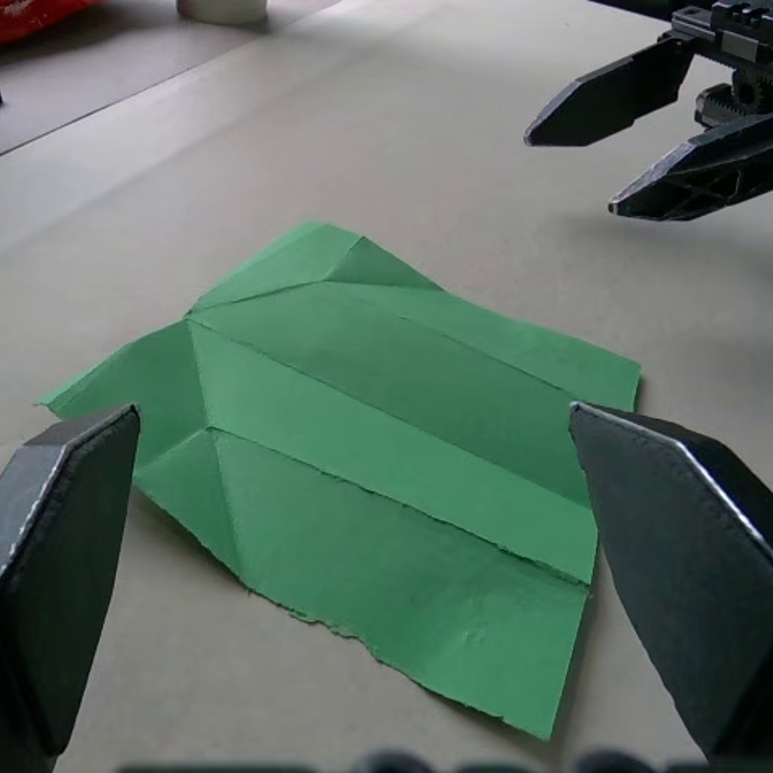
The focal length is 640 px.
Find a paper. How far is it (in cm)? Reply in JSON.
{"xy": [356, 430], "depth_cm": 19.6}
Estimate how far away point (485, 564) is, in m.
0.169
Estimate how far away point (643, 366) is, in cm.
23.0
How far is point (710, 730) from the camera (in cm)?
6.8
